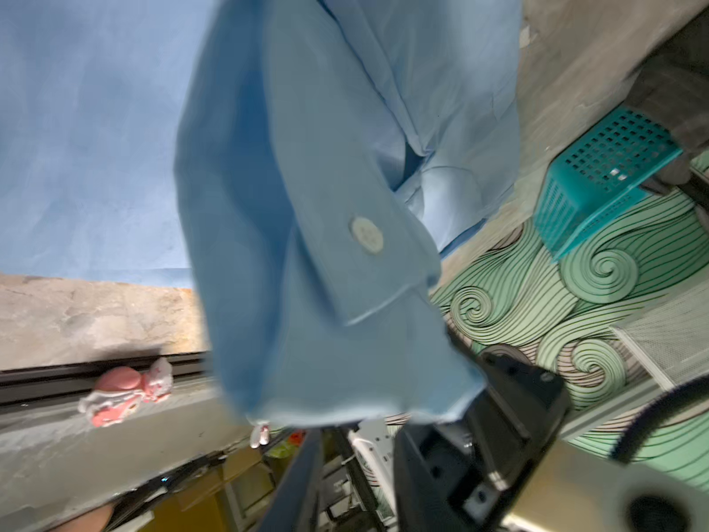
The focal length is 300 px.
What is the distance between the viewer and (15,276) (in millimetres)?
153

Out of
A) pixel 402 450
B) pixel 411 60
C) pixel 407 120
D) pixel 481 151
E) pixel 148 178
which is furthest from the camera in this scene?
pixel 481 151

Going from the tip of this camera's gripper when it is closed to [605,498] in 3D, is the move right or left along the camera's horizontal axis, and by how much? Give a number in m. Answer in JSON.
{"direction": "right", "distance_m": 0.109}

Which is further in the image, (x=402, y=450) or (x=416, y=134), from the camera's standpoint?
(x=416, y=134)

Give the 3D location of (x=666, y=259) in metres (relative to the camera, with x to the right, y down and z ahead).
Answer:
(0.678, -0.012, 0.644)

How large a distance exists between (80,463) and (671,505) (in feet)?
1.795

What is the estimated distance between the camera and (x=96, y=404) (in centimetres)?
22.9

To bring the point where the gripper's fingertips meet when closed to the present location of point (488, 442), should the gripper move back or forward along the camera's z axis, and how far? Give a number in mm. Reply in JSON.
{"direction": "forward", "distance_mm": 55}

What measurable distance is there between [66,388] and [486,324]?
79.5cm

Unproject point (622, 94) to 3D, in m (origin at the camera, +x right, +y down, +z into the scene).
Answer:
(0.376, -0.224, 0.421)

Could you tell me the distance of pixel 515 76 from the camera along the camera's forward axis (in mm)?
236

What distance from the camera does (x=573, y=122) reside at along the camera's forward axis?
1.309 ft

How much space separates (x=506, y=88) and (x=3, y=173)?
29.5 centimetres

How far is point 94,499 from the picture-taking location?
52.3 centimetres

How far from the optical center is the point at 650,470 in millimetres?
119

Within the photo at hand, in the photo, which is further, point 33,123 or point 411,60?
point 411,60

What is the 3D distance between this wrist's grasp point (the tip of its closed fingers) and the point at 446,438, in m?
0.108

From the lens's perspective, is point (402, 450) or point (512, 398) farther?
point (512, 398)

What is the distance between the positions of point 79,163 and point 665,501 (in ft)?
0.828

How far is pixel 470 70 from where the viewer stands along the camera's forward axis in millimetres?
197

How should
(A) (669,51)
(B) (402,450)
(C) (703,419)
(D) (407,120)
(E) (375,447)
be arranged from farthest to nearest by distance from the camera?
(C) (703,419) > (E) (375,447) > (A) (669,51) > (D) (407,120) > (B) (402,450)

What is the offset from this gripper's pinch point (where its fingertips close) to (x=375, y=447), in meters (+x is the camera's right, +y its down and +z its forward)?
(0.036, 0.236, 0.406)

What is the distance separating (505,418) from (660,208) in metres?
0.807

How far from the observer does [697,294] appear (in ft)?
1.878

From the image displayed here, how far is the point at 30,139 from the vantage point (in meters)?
0.103

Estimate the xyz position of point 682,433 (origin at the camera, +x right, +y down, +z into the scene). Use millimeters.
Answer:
(669, 319, 595)

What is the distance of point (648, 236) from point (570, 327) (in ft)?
0.811
